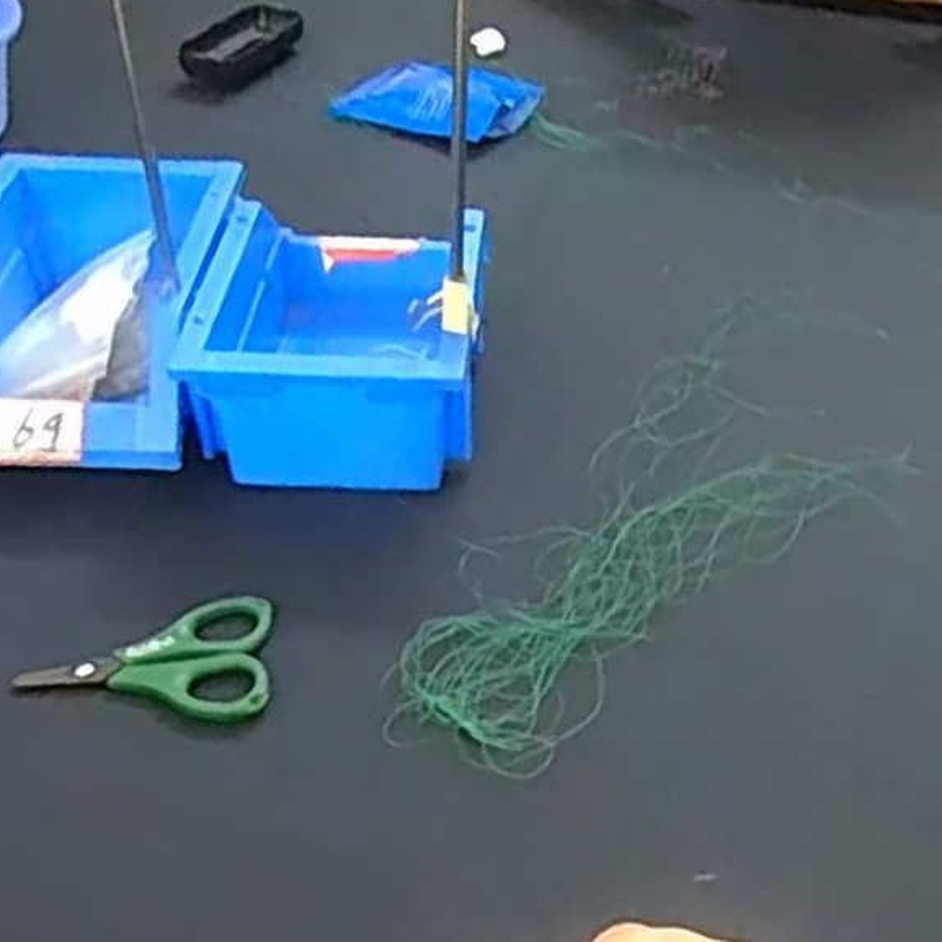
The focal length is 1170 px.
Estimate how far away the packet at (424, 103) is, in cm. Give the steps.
Edge pixels: (340, 95), (529, 123)
Real size across the view: about 13.7 cm
Size in the image = sqrt((529 - 340)^2 + (123 - 95)^2) = 191 px
Depth = focal length * real size / size in the image = 1170 * 13.7 / 191 = 83.9 cm
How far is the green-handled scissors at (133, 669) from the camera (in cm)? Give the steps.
Edge pixels: (12, 682), (270, 696)
Real size across the view: about 10.4 cm
Size in the image = sqrt((270 - 12)^2 + (696 - 682)^2) = 258 px
Depth = focal length * real size / size in the image = 1170 * 10.4 / 258 = 47.2 cm
